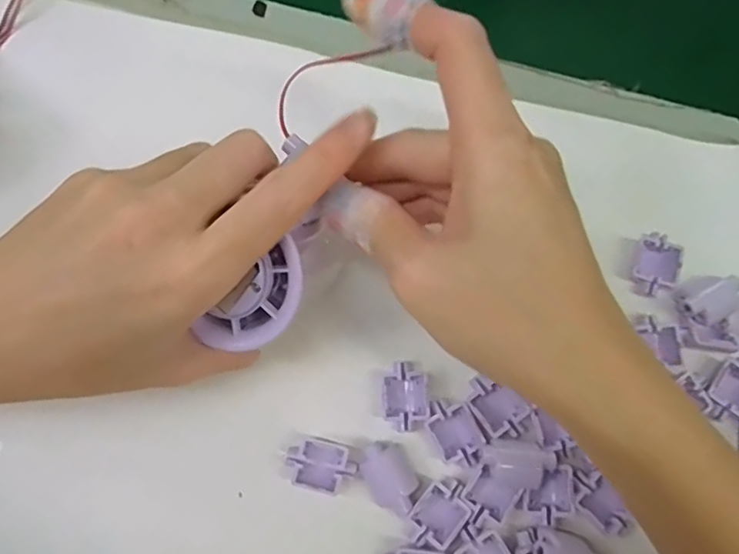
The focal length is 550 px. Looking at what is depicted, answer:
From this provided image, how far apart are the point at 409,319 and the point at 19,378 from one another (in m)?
0.149

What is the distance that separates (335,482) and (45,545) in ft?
0.399

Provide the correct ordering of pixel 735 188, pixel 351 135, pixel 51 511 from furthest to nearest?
pixel 735 188 → pixel 51 511 → pixel 351 135

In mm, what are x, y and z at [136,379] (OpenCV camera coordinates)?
(-80, 36, 191)

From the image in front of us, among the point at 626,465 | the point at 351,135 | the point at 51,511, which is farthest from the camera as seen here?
the point at 51,511

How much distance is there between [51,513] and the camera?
23.0cm

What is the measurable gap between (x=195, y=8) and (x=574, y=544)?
1.042 feet

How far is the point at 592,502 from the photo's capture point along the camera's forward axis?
229mm

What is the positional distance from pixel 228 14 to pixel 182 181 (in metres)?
0.168

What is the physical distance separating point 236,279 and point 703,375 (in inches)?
7.96

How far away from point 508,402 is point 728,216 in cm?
13.8

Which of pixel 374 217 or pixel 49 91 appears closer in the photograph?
pixel 374 217

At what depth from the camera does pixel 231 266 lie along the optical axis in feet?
0.572

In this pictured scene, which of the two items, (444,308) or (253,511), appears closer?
(444,308)

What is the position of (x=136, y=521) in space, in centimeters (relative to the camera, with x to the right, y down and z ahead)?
(-9.8, 10.2, 23.1)

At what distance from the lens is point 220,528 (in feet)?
0.755

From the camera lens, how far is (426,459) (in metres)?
0.236

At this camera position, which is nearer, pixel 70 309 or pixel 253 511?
pixel 70 309

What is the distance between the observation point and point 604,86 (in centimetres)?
29.0

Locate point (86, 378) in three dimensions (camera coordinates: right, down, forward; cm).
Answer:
(-9.2, 3.3, 18.0)

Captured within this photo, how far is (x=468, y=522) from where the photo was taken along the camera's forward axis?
224mm

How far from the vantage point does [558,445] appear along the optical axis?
230 mm

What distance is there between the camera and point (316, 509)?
0.761 ft
